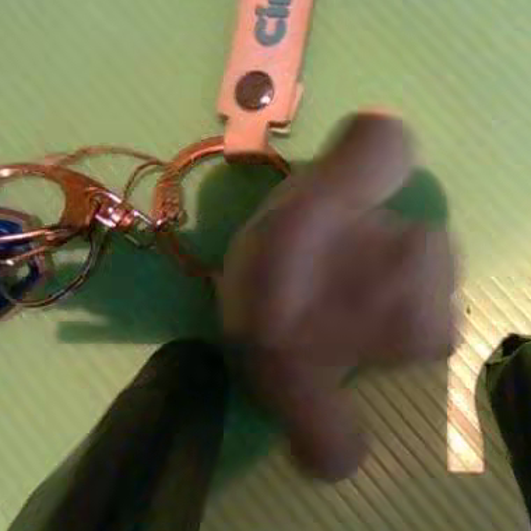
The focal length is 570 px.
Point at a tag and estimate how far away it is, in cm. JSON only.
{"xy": [262, 91], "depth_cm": 11.1}
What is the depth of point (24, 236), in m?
0.11
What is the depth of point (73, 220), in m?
0.11
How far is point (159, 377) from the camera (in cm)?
9.2
